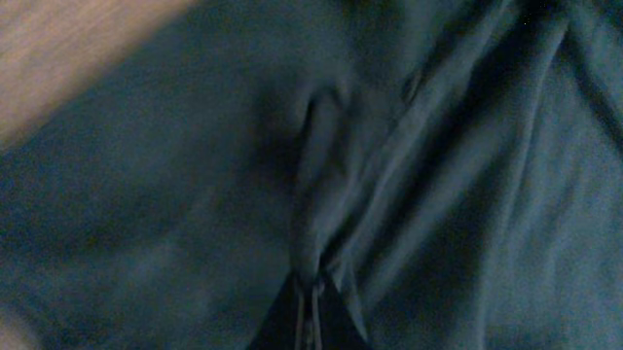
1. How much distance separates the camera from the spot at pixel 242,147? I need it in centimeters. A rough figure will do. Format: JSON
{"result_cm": 12}
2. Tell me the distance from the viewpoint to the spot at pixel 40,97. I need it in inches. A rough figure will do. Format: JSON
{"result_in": 4}
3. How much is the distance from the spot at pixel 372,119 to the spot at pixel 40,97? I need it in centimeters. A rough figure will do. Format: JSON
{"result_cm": 12}
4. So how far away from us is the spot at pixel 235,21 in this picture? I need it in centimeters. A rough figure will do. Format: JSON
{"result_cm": 12}
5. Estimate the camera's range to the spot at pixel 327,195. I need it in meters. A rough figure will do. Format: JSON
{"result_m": 0.12}
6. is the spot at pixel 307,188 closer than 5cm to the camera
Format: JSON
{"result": false}
